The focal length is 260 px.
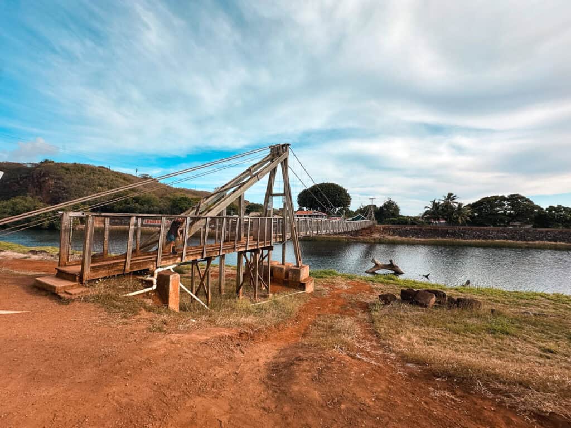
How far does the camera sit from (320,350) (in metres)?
4.75

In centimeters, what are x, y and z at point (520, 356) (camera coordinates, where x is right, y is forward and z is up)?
(511, 559, -310)

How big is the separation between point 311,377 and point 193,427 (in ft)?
5.59

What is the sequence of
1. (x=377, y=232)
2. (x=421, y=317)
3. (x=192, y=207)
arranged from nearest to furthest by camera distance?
1. (x=421, y=317)
2. (x=192, y=207)
3. (x=377, y=232)

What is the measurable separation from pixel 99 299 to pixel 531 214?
72798 millimetres

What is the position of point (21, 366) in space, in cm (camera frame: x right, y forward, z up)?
(-310, 302, -180)

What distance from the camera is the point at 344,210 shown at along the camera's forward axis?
71125 mm

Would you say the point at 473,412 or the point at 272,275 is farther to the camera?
the point at 272,275

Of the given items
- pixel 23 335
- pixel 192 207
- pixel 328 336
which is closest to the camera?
pixel 23 335

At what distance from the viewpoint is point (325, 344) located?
5266mm

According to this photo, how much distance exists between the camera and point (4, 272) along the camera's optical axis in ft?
31.4

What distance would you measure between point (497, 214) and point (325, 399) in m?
69.4

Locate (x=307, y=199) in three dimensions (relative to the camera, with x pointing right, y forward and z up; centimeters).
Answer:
(608, 7094, 408)

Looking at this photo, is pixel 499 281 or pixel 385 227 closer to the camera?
pixel 499 281

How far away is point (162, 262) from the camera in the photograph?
22.2 ft

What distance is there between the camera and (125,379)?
3.05 metres

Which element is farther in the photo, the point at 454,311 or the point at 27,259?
the point at 27,259

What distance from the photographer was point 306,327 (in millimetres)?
7492

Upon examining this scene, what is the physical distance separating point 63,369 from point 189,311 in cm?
366

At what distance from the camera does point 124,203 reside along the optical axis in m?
56.3

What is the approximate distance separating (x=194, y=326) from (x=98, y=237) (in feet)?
15.6

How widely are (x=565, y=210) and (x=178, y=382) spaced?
73.1m

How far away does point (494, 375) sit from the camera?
3.74 meters
